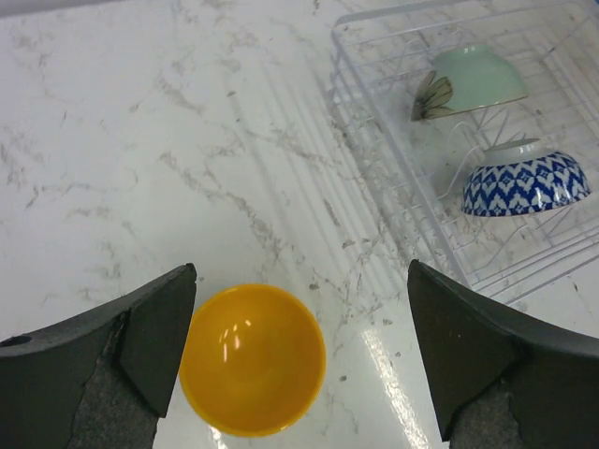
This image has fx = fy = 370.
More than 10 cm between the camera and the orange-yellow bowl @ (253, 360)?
yes
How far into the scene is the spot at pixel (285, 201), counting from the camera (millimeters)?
407
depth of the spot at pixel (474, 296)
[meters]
0.104
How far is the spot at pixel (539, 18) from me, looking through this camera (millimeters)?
586
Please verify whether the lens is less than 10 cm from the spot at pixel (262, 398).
no
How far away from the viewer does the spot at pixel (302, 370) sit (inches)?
11.6
